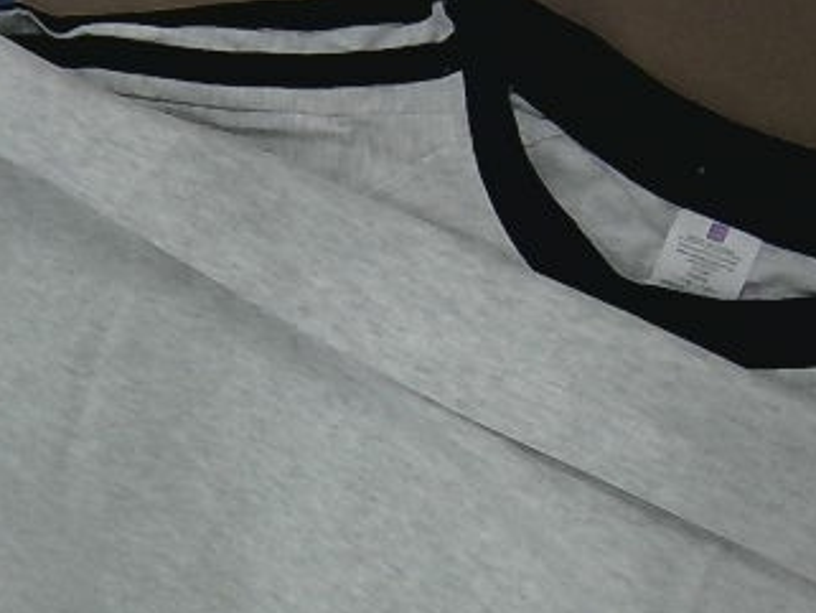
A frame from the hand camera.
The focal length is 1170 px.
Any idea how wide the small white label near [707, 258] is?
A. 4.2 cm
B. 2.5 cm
B.
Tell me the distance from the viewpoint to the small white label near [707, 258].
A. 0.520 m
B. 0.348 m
B.
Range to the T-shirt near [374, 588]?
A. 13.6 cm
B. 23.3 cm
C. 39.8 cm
C.
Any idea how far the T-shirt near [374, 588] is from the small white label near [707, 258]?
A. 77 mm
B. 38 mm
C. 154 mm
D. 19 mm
C.
